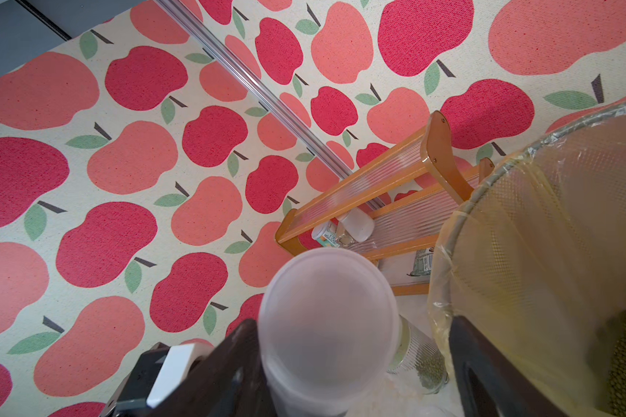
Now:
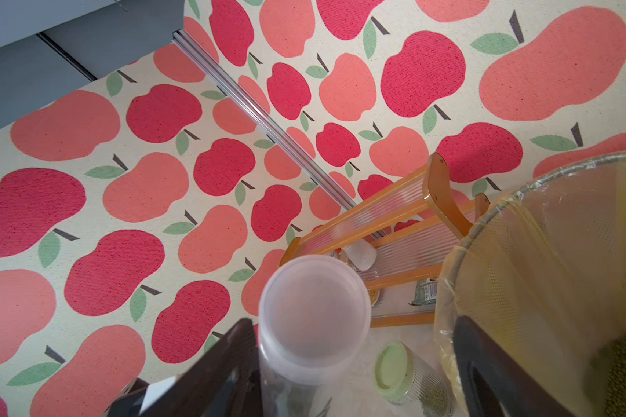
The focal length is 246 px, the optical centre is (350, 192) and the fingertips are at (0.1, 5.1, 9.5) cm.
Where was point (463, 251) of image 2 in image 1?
[464, 216]
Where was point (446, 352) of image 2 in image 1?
[440, 326]
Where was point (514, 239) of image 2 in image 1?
[522, 203]
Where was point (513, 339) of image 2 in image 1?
[515, 310]
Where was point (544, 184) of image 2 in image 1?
[561, 137]
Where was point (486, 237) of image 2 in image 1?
[490, 201]
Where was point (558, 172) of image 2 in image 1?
[580, 122]
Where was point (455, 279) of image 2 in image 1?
[454, 247]
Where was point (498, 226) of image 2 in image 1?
[504, 189]
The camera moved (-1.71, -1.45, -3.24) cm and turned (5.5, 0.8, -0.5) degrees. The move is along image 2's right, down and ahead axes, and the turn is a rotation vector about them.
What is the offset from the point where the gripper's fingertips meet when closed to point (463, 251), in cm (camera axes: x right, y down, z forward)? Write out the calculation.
Match in image 1: (464, 216)
Lens distortion: small, but non-square pixels can throw off triangulation
Depth by eye ~ 27.3 cm
Right of the camera ~ 12.6 cm
Down from the camera ~ 6.1 cm
Offset = (right, down, depth) - fingertips = (12.6, 6.1, 27.3) - (0.1, 5.1, 9.5) = (12.5, 1.0, 17.8) cm
Between the fingers? no
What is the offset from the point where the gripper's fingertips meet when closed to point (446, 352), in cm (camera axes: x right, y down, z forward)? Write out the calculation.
Match in image 1: (440, 326)
Lens distortion: small
Corrected for the turn = (440, 326) rotated by (-5.5, -0.8, 0.5) degrees = (440, 358)
Shift in x = 440 - 446 = -6 px, too small to triangulate
Depth by eye ~ 20.9 cm
Right of the camera ~ 8.2 cm
Down from the camera ~ 12.7 cm
Offset = (right, down, depth) - fingertips = (8.2, 12.7, 20.9) - (0.1, 5.1, 9.5) = (8.1, 7.6, 11.4) cm
Between the fingers? no
